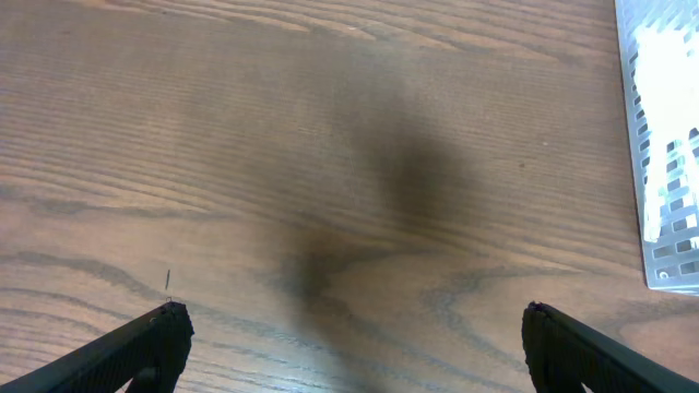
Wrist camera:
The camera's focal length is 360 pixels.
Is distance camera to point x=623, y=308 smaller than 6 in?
No

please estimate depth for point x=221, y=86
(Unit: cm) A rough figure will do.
30 cm

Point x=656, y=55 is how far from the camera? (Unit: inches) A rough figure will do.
10 in

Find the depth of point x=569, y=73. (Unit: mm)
300 mm

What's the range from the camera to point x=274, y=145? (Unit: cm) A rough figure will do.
28 cm

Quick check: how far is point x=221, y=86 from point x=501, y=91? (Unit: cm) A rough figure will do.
24 cm

